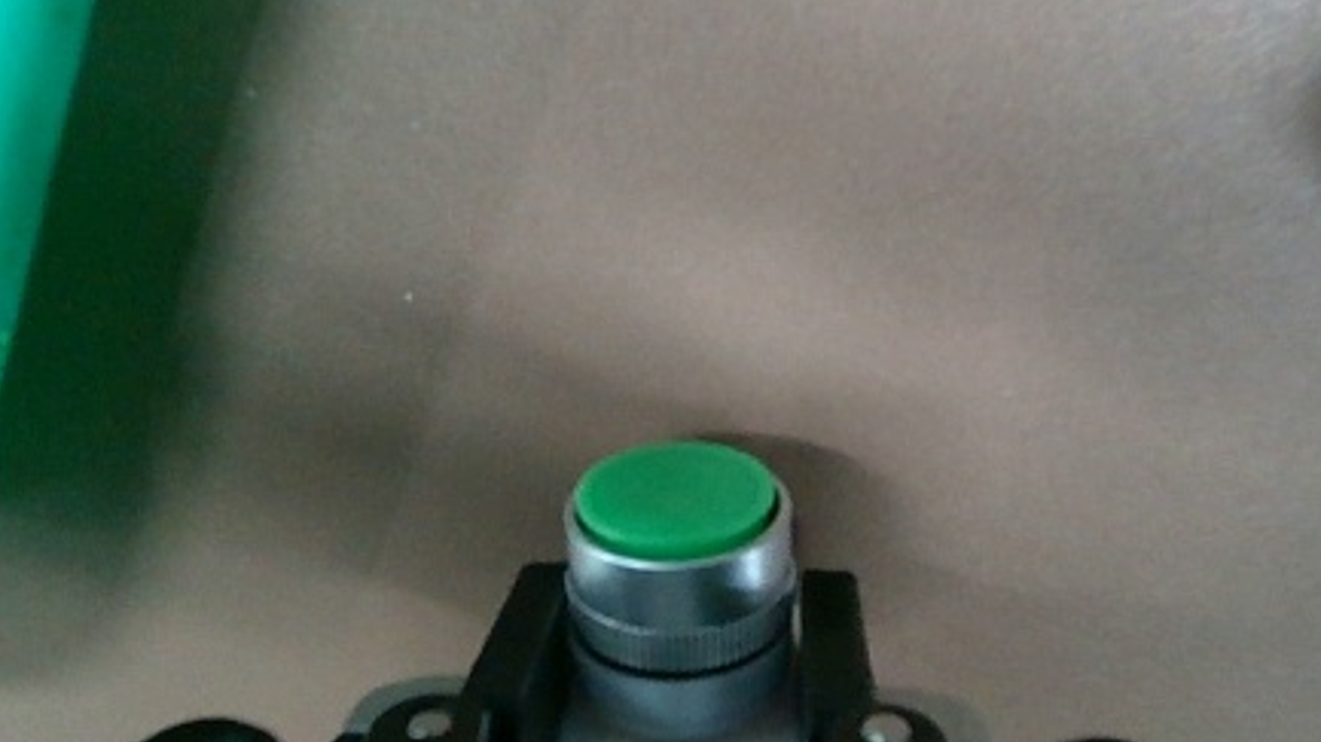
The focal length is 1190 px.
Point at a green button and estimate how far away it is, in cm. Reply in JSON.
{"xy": [660, 502], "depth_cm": 14.2}
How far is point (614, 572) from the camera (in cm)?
13.5
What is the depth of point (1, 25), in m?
0.119
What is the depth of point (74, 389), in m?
0.162
